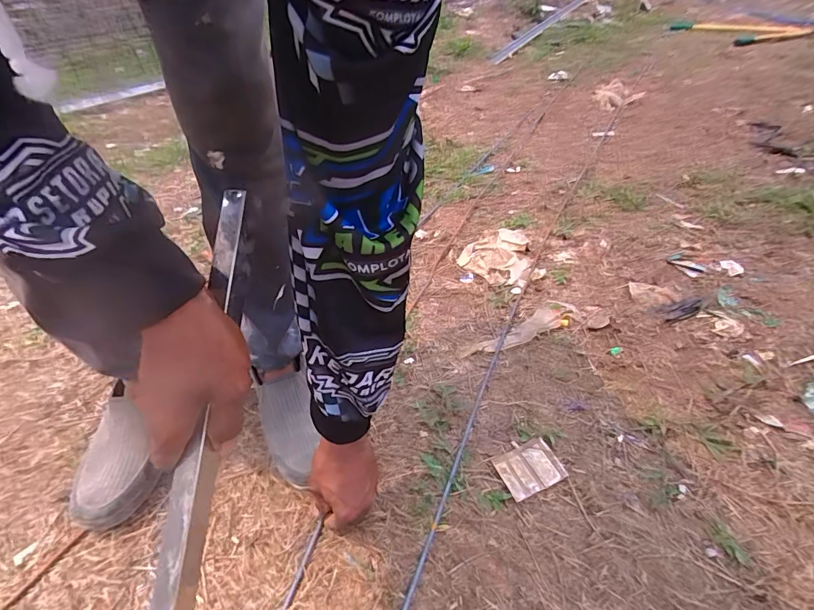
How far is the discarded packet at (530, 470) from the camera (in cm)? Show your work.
Opposite edges: (502, 481), (555, 455)
Real size ≈ 7.8 cm
Size in pixels = sqrt((555 - 502)^2 + (481 - 455)^2) = 59 px
Focal length ≈ 420 px
Depth = focal length * real size / size in pixels = 420 * 7.8 / 59 = 55.5 cm
